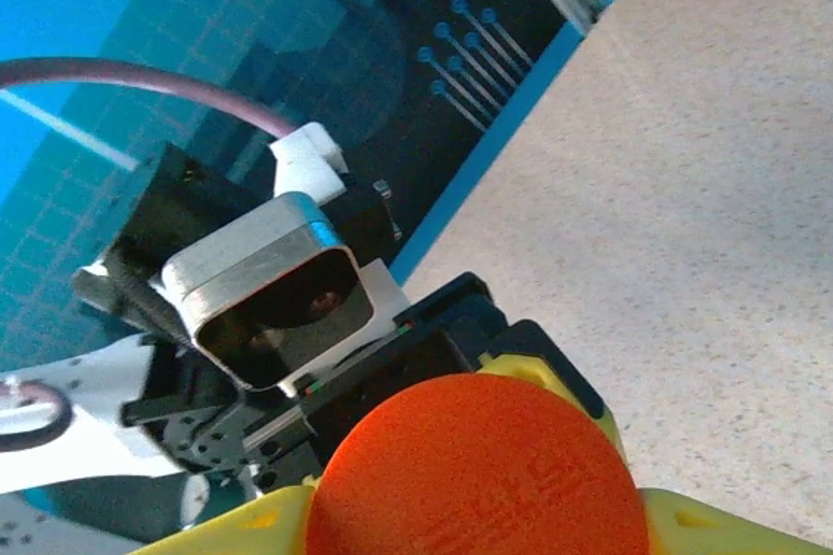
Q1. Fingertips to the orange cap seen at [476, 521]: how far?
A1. About 1.5 cm.

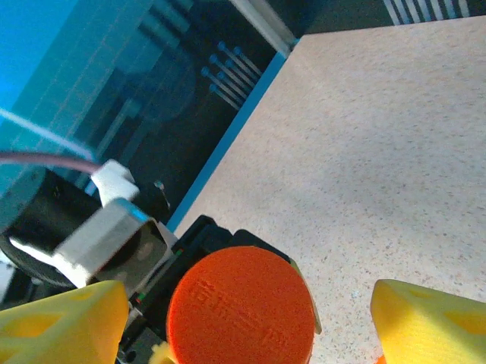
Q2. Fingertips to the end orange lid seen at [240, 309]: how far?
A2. About 0.5 cm.

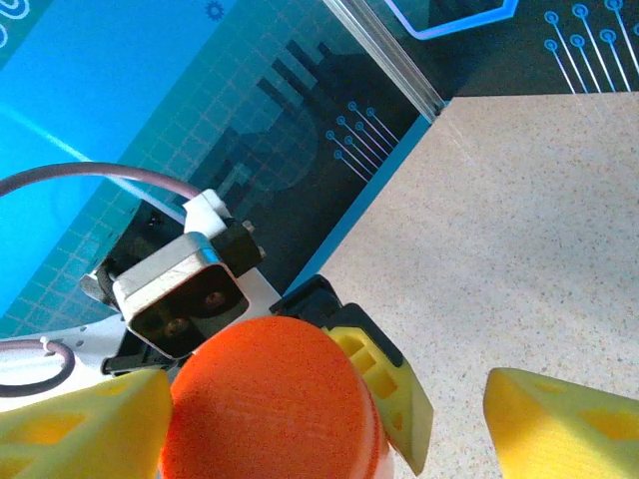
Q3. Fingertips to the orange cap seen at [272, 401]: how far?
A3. About 1.3 cm.

